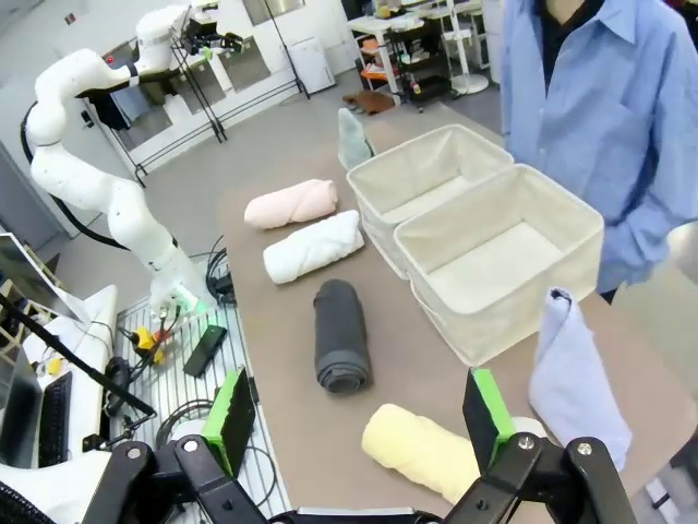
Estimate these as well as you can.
From where the picture was taken, point (539, 21) is about 56 centimeters away.
Of point (639, 201) and point (159, 129), the one sitting further away is point (159, 129).
The estimated distance from point (524, 326) to point (257, 126) is 388 centimeters.
From where the picture was taken, point (524, 326) is about 56 centimeters away.
Of point (448, 31) and point (112, 116), the shallower in depth is point (448, 31).
In this image, the depth of point (257, 126) is roughly 389 centimeters.
